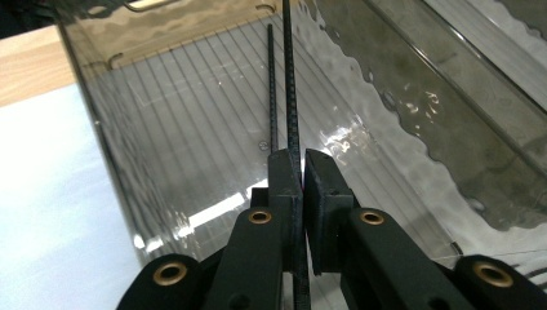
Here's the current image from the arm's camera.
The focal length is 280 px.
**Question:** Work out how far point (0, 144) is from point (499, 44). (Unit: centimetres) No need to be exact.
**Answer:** Roughly 41 centimetres.

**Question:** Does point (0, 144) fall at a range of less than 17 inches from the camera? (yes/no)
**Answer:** yes

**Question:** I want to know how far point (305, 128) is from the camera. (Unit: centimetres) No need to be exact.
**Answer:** Depth: 20 centimetres.

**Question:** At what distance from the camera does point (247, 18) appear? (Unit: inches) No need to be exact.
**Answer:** 10 inches from the camera.

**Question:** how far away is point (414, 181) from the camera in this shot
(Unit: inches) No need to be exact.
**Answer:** About 7 inches.

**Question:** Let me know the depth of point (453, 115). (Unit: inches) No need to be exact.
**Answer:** It's about 6 inches away.

